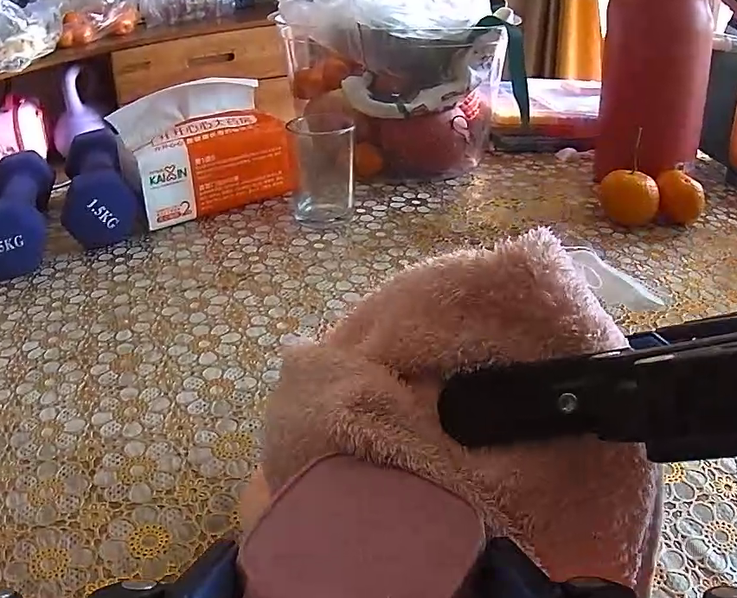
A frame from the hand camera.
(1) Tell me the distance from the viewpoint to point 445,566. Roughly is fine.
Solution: 5 inches
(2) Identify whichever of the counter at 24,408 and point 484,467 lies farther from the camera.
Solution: the counter at 24,408
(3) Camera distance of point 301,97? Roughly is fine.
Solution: 23 inches
